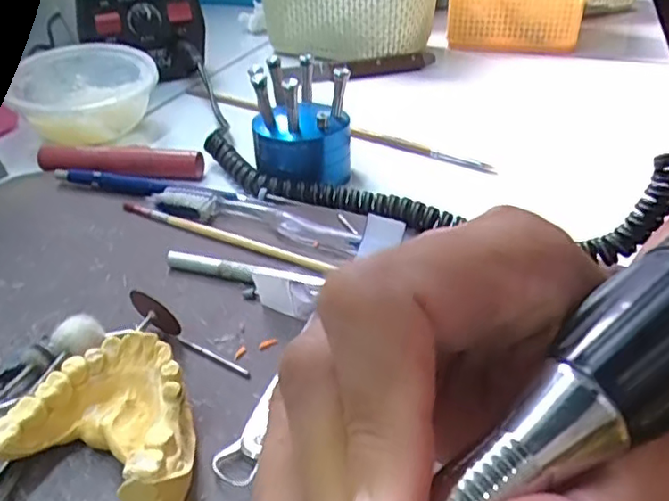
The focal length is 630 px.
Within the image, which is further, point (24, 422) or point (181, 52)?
point (181, 52)

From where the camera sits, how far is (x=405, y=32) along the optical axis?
567mm

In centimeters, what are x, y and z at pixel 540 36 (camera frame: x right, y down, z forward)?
(19.8, -20.5, 60.3)

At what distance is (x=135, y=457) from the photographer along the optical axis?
18.2 cm

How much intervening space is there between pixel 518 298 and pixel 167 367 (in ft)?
0.432

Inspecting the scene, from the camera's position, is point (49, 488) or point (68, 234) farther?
point (68, 234)

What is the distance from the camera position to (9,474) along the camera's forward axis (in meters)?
0.206

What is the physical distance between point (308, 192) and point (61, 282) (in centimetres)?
13.7

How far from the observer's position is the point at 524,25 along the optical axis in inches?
23.71

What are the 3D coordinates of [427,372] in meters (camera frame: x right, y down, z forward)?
(0.016, 0.020, 0.105)

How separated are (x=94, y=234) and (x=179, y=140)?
0.146 metres

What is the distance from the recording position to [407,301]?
0.105 meters

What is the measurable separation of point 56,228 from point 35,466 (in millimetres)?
167

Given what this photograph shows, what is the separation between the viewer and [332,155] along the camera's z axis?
1.211 feet

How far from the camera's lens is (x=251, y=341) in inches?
10.21

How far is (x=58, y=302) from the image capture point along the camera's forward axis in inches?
11.26

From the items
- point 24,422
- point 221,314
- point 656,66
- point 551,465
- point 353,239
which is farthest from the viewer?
point 656,66

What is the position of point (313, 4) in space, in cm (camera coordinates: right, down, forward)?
(-1.9, -22.6, 57.6)

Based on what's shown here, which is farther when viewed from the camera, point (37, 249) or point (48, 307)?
point (37, 249)

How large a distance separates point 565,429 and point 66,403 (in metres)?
0.169

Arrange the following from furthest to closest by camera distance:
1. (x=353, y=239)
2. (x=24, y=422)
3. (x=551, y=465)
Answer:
(x=353, y=239) > (x=24, y=422) > (x=551, y=465)

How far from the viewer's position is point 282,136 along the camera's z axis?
14.25 inches
